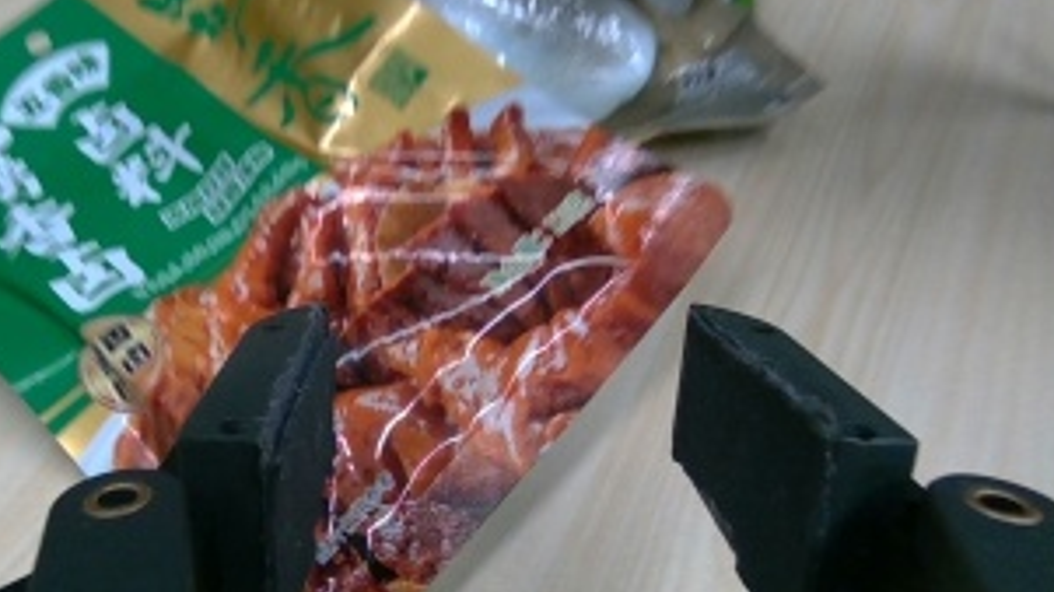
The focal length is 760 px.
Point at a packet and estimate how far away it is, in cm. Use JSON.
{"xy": [225, 145], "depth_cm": 22.5}
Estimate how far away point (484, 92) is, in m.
0.222
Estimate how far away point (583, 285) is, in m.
0.195
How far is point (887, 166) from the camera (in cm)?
26.0
